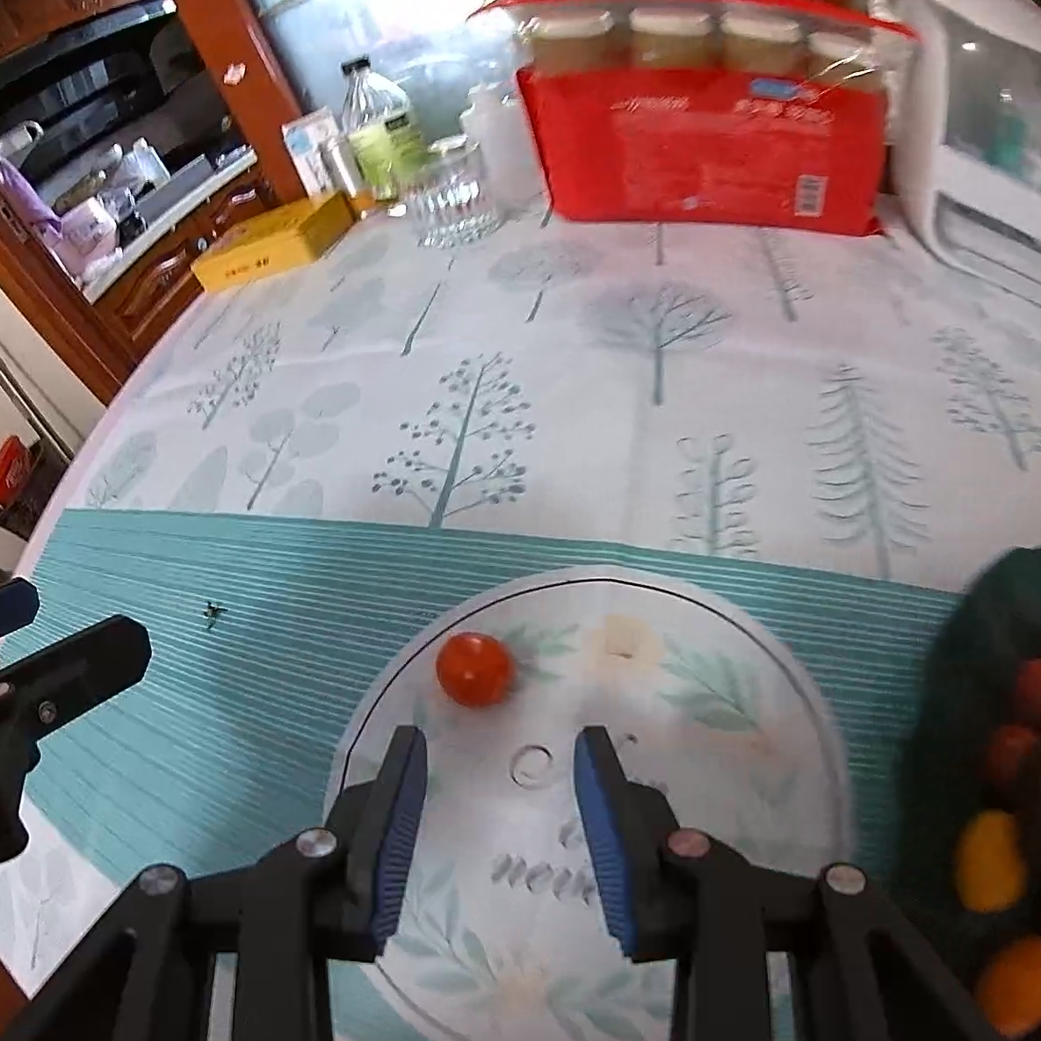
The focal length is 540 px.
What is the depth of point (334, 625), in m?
0.240
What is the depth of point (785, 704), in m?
0.178
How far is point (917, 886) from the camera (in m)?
0.128
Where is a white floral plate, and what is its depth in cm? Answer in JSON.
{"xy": [527, 905], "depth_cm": 16.9}
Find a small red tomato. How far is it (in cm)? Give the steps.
Position in the image: (473, 669)
Edges: (436, 671), (517, 671)
Span in the image = 517 - 436 = 81 px
Physical span ≈ 3.0 cm
Depth = focal length * physical span / span in the image = 540 * 3.0 / 81 = 20.0 cm
